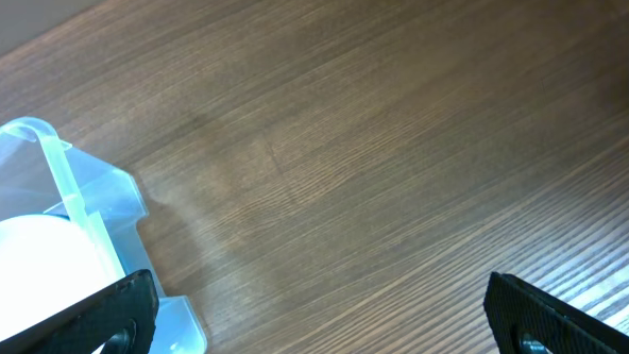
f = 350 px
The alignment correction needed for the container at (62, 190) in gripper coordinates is 8.5 inches left and 2.5 inches down.
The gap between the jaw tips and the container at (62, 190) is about 11.0 inches.
